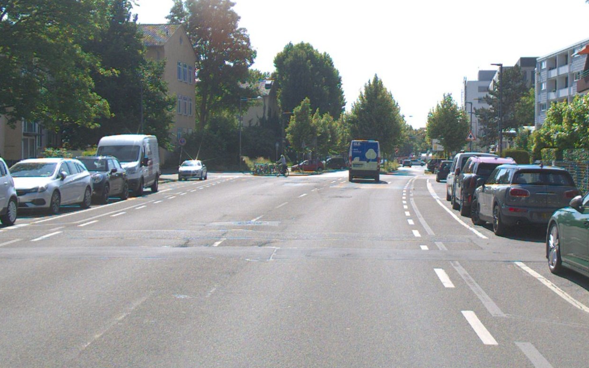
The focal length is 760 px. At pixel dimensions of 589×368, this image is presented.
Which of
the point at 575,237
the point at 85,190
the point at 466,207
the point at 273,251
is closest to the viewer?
the point at 575,237

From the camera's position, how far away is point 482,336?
645cm

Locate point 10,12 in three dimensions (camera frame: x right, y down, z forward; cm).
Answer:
(-1296, -753, 3587)

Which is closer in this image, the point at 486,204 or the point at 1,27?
the point at 486,204

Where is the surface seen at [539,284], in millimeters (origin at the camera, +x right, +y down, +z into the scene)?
(2967, 1168, 9069)

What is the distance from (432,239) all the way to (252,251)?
3625mm

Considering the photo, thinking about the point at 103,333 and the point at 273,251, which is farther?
the point at 273,251

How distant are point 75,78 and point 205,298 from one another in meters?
33.9

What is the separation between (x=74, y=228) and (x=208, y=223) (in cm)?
285

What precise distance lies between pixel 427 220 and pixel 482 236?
377 centimetres

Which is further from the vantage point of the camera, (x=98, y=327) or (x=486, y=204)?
(x=486, y=204)

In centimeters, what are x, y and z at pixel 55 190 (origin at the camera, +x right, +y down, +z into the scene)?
(-643, 17, 2124)

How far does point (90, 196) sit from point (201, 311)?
17.7 m

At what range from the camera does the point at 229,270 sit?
10176 millimetres

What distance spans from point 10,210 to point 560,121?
22085 millimetres

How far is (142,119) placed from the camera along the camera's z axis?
4646 centimetres

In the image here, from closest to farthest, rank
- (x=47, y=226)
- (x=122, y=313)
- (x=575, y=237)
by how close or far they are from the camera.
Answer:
(x=122, y=313), (x=575, y=237), (x=47, y=226)

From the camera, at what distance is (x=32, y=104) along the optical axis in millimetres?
34430

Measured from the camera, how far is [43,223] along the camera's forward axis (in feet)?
57.5

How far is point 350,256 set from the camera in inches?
450

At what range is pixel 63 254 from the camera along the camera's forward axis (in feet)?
39.1

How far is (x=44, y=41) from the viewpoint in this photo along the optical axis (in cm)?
3535

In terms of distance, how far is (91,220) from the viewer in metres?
18.1
